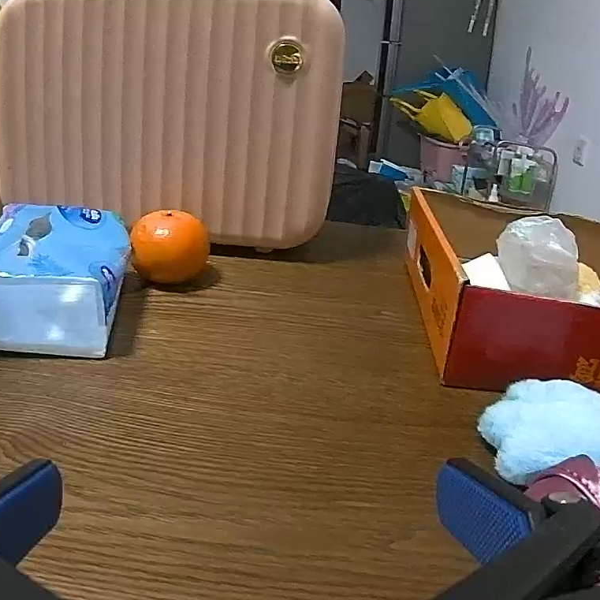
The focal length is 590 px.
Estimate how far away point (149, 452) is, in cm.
28.7
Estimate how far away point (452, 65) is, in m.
2.719
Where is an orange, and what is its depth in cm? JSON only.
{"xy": [168, 239], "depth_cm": 43.8}
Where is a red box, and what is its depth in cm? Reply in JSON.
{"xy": [492, 338], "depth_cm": 33.6}
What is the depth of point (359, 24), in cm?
420.5
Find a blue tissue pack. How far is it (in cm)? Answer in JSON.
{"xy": [41, 285], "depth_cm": 33.3}
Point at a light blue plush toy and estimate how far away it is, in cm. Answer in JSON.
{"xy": [540, 424], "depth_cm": 27.2}
